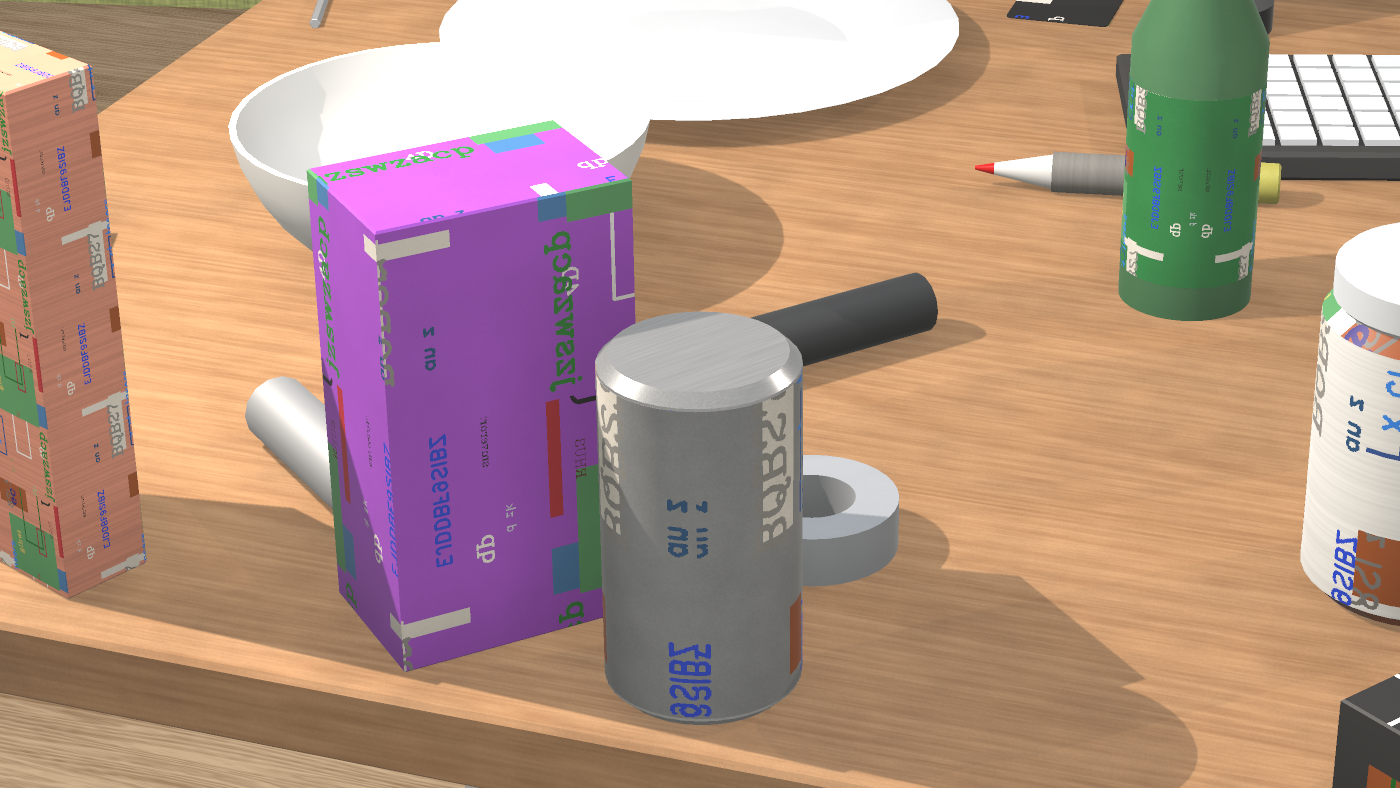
the can at (701, 515) depth: 0.950 meters.
camera range to the box at (468, 382): 0.986 meters.
the plate at (728, 47) or the point at (1345, 264) farther away: The plate at (728, 47).
the point at (1081, 558) z-depth: 1.083 meters.
the point at (276, 723) depth (from camera): 1.028 meters.
point-to-point distance the box at (468, 382)–the plate at (728, 47): 0.590 meters.
